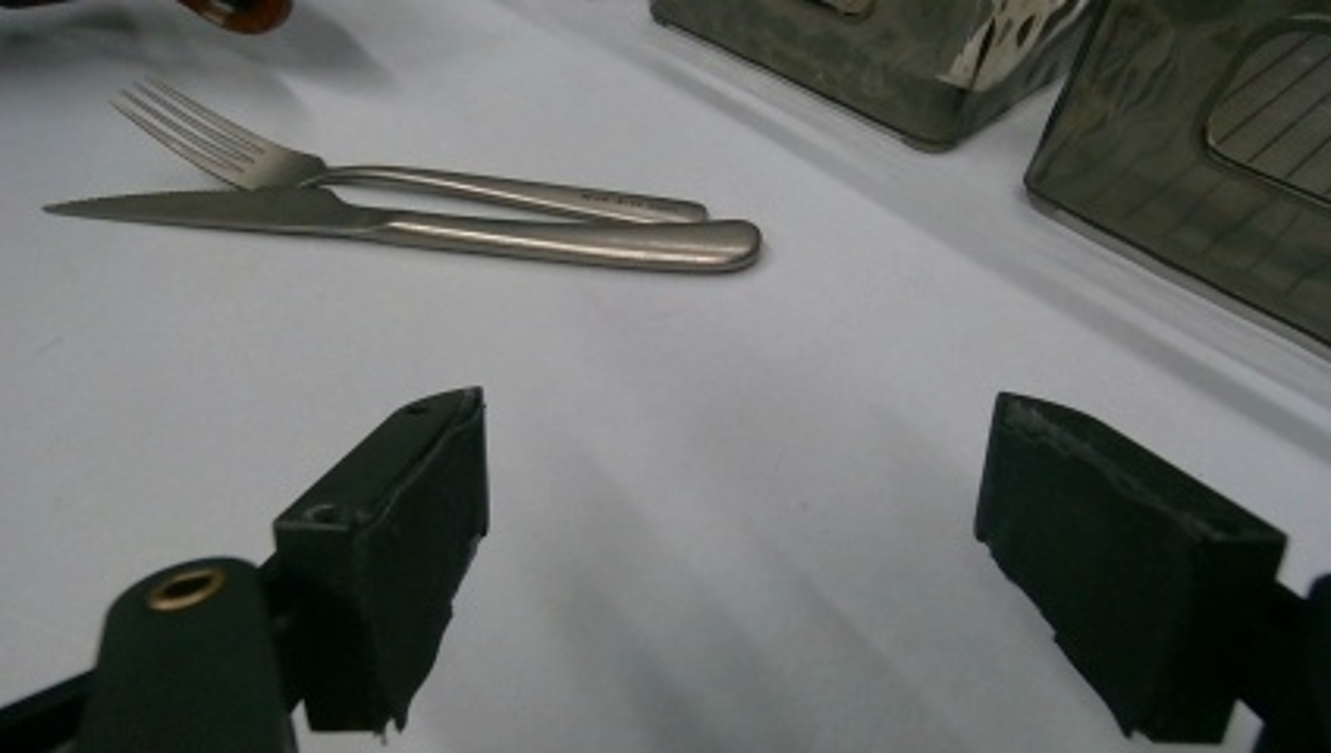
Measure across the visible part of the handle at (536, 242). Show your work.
True size ≈ 11.3 cm
Endpoints: (371, 239), (757, 247)
Size in the image = √((757 - 371)² + (247 - 239)²) = 386 px
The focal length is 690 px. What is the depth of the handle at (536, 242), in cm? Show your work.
Depth = focal length × true size / size in the image = 690 × 11.3 / 386 = 20.2 cm
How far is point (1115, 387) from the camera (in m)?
0.155
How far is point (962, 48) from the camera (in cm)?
19.2
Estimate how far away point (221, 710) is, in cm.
4.6
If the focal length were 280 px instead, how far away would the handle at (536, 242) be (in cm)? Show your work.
Depth = focal length × true size / size in the image = 280 × 11.3 / 386 = 8.2 cm
